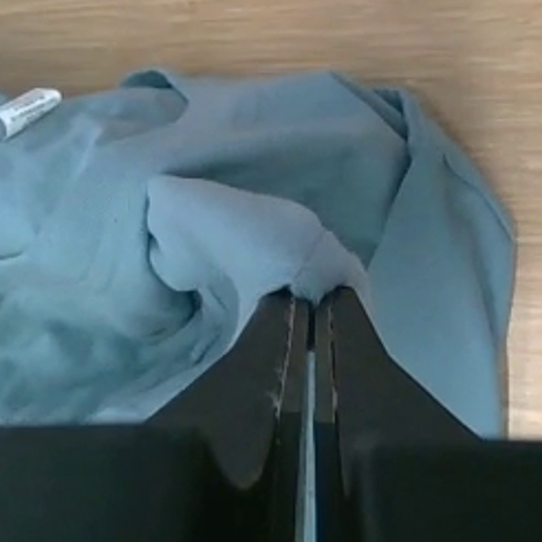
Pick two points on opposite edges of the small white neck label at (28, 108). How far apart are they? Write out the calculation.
Physical span ≈ 2.8 cm
Opposite edges: (1, 124), (58, 92)
Apparent span = √((58 − 1)² + (124 − 92)²) = 65 px
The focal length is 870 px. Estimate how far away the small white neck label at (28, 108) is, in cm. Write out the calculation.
Distance from the camera = focal length × physical span / apparent span = 870 × 2.8 / 65 = 37.5 cm
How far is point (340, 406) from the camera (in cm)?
8.8
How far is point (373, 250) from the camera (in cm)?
38.3
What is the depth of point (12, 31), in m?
0.495
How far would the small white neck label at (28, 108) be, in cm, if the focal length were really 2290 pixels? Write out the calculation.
Distance from the camera = focal length × physical span / apparent span = 2290 × 2.8 / 65 = 98.6 cm
